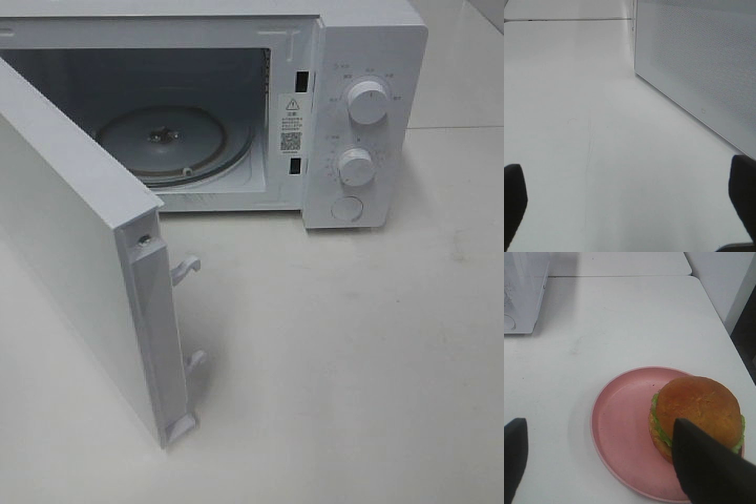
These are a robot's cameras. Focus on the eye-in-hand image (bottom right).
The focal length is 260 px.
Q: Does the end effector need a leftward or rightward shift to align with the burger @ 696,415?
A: right
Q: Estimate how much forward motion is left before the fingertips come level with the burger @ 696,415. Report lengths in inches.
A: 6.0
